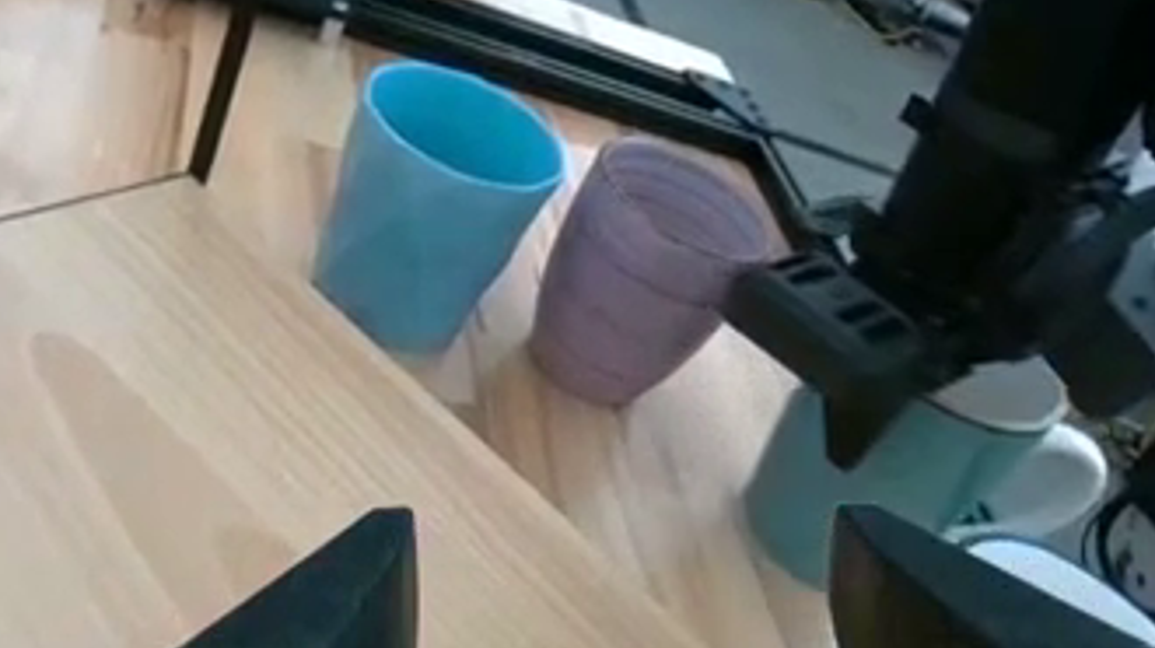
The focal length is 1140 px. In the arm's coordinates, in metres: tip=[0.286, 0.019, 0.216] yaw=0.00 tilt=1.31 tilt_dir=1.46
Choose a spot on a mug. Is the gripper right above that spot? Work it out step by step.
Mug: at (929, 474)
Where the gripper would land: below the image
Offset right in the image ≈ 0.223 m
Offset up in the image ≈ 0.257 m
Image right, in the arm's axes = (cos(yaw), sin(yaw)) = (cos(0.00), sin(0.00)) = (1.000, 0.000)
Image up, in the arm's axes = (-sin(yaw), cos(yaw)) = (0.000, 1.000)
Move = offset right × image right + offset up × image up = 0.223 × (1.000, 0.000) + 0.257 × (0.000, 1.000) = (0.223, 0.257) m
Target = tip + move = (0.286, 0.019) + (0.223, 0.257) = (0.509, 0.276) m
Length of the move = √(0.223² + 0.257²) = 0.340 m
Lined up (within 0.02 m)? 0.340 ≥ 0.02, so no
